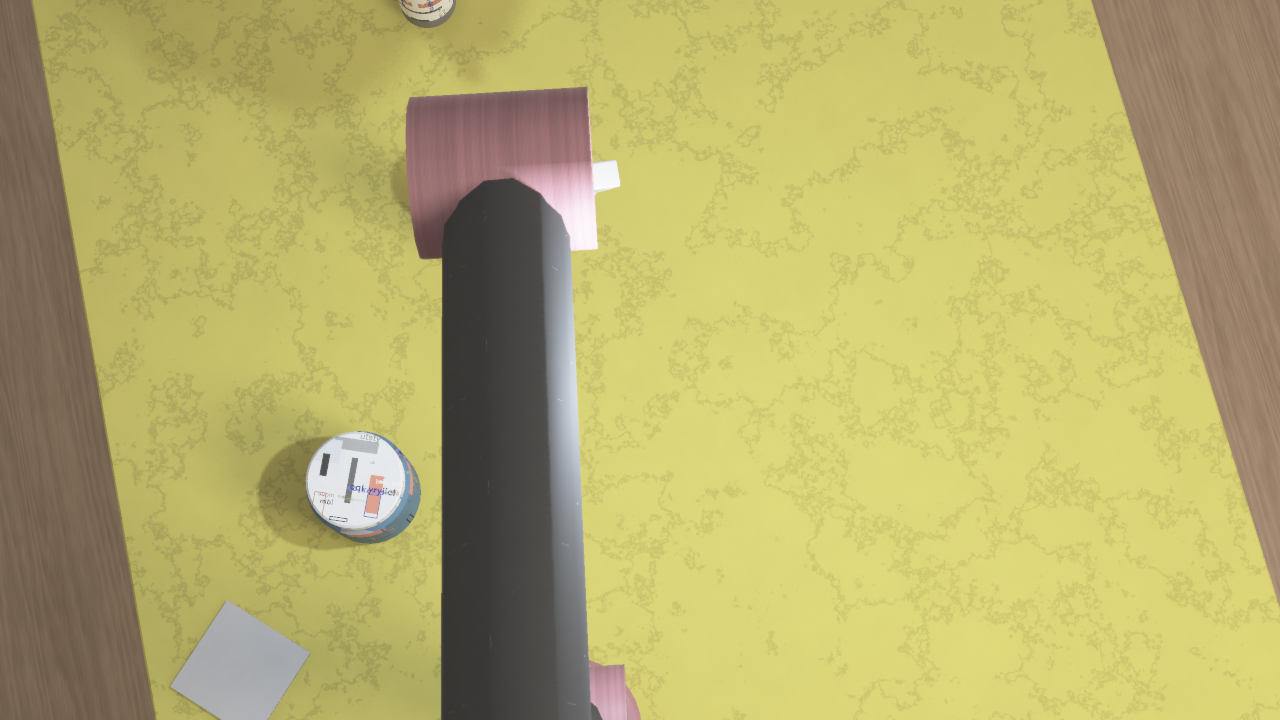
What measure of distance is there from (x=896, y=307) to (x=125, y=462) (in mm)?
686

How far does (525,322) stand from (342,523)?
0.559 m

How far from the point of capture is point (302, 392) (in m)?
1.492

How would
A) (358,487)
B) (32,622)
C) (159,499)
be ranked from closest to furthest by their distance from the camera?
(358,487), (159,499), (32,622)

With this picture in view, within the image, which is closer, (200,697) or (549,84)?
(200,697)

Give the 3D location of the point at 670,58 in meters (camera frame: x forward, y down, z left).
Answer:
(1.556, -0.275, -0.028)

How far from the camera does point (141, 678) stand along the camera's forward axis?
2124mm

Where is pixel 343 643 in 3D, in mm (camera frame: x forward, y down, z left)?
(1447, 240, 251)

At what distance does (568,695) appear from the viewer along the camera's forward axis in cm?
77.7

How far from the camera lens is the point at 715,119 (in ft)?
5.067

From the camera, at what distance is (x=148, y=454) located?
1480mm

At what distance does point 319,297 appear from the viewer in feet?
4.953

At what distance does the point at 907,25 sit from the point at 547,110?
0.728m

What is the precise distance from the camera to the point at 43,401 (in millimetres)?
2197

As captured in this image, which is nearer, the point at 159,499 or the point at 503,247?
the point at 503,247

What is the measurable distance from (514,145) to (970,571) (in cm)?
71.5

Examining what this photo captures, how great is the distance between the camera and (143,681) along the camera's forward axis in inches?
83.60
